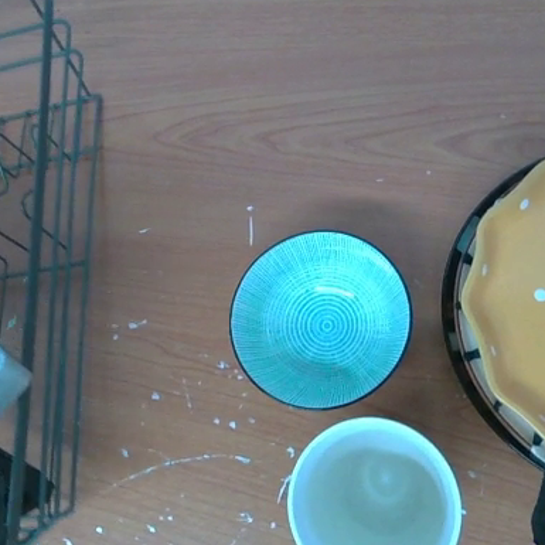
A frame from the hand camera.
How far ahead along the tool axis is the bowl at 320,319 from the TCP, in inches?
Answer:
Still 10.2 inches.
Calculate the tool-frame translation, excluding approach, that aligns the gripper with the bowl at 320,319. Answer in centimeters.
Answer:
It's 3.5 centimeters right and 12.8 centimeters down.
